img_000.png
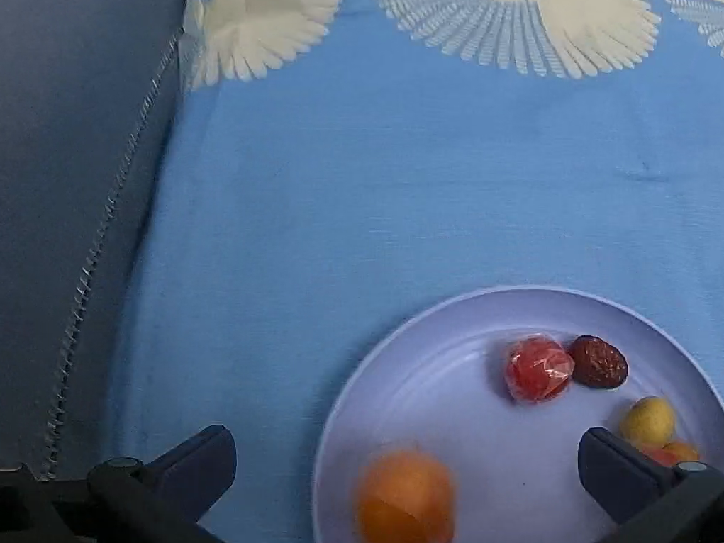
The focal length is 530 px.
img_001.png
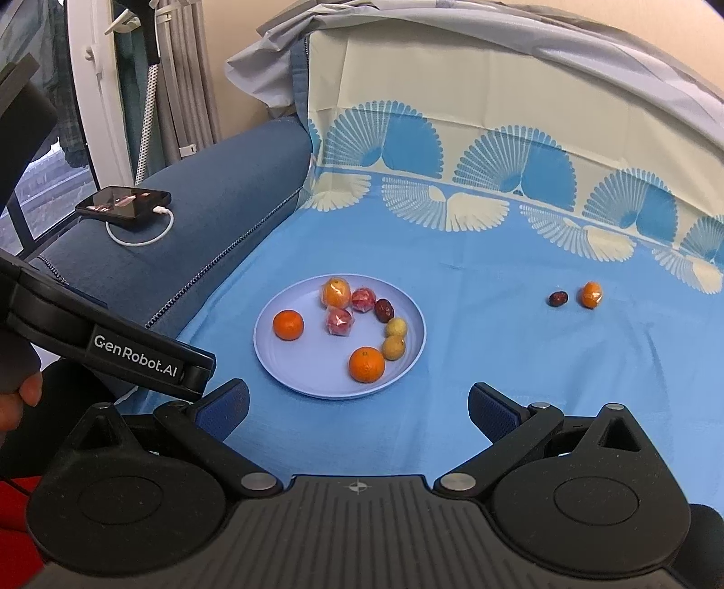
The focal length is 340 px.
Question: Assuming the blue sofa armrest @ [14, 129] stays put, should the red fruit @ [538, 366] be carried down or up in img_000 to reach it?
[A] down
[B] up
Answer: B

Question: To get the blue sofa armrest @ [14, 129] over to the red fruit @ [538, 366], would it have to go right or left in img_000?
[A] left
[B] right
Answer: B

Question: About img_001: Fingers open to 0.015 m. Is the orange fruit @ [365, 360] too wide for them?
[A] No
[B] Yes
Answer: B

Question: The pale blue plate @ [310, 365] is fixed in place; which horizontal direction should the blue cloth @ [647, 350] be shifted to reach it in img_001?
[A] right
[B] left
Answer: B

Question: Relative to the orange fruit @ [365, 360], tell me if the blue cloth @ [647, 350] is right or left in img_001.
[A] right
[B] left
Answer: A

